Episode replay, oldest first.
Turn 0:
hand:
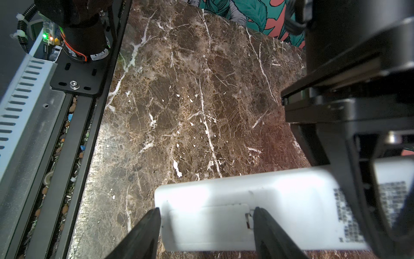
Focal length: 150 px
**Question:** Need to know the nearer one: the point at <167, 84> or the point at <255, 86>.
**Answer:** The point at <167, 84>

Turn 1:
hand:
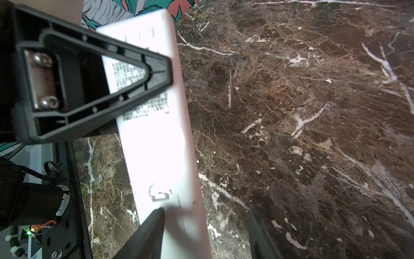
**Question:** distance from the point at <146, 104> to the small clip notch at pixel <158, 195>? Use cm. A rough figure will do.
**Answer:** 5 cm

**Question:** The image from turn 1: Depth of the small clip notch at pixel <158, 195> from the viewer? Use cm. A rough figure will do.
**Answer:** 9 cm

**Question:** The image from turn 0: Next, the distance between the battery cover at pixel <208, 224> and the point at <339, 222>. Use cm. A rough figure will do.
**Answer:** 8 cm

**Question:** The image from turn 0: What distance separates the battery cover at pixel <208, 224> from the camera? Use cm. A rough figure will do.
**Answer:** 10 cm

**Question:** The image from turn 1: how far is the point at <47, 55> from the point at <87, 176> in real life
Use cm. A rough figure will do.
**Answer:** 32 cm

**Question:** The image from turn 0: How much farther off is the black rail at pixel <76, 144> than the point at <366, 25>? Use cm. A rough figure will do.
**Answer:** 17 cm

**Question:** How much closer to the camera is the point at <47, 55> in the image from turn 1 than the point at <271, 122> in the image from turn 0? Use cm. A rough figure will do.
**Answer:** 32 cm

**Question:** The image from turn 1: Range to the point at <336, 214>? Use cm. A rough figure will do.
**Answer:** 16 cm

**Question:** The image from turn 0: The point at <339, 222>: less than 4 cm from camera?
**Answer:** No

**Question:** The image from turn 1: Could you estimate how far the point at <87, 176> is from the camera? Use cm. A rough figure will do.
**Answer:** 31 cm

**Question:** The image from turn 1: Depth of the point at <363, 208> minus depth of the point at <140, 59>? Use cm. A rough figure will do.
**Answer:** 8 cm

